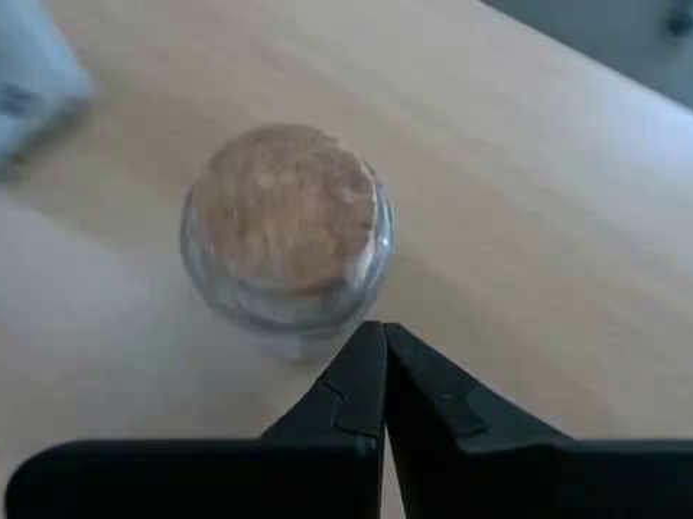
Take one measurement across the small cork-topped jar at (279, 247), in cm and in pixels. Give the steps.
True size ≈ 4.4 cm
Edge pixels: (233, 319), (345, 149)
Size in pixels = √((345 − 233)² + (319 − 149)²) = 204 px
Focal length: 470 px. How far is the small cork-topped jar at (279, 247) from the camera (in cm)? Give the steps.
Distance from the camera = focal length × true size / size in pixels = 470 × 4.4 / 204 = 10.1 cm
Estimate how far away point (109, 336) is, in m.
0.125
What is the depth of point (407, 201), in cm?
13.8
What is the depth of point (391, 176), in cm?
14.0
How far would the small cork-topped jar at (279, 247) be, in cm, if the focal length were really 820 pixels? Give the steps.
Distance from the camera = focal length × true size / size in pixels = 820 × 4.4 / 204 = 17.7 cm
